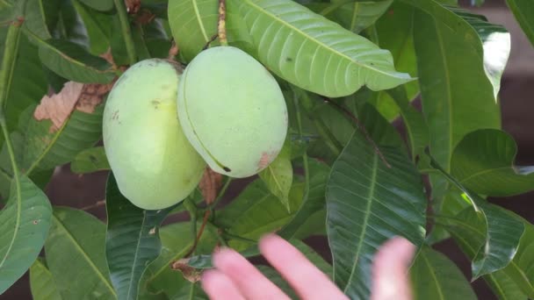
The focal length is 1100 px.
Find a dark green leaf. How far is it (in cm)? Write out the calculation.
Pixel: (74, 62)
Edge pixels: (39, 47), (112, 78)
Size in pixels = √((112 - 39)² + (78 - 47)²) = 79 px
Real size ≈ 6.7 cm
Depth = focal length · real size / size in pixels = 1100 · 6.7 / 79 = 93.3 cm
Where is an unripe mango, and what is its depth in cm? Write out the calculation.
Pixel: (148, 138)
Edge pixels: (138, 62), (161, 208)
Size in pixels = √((161 - 138)² + (208 - 62)²) = 148 px
Real size ≈ 10.9 cm
Depth = focal length · real size / size in pixels = 1100 · 10.9 / 148 = 81.0 cm
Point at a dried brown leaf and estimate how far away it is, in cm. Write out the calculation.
Pixel: (70, 102)
Edge pixels: (34, 117), (112, 83)
Size in pixels = √((112 - 34)² + (117 - 83)²) = 85 px
Real size ≈ 7.2 cm
Depth = focal length · real size / size in pixels = 1100 · 7.2 / 85 = 93.2 cm
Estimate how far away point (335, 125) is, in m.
1.00
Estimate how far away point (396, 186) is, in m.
0.91
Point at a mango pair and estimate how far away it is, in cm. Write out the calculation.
Pixel: (191, 124)
Edge pixels: (108, 155), (280, 90)
Size in pixels = √((280 - 108)² + (155 - 90)²) = 184 px
Real size ≈ 13.4 cm
Depth = focal length · real size / size in pixels = 1100 · 13.4 / 184 = 80.1 cm
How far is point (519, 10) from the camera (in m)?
0.95
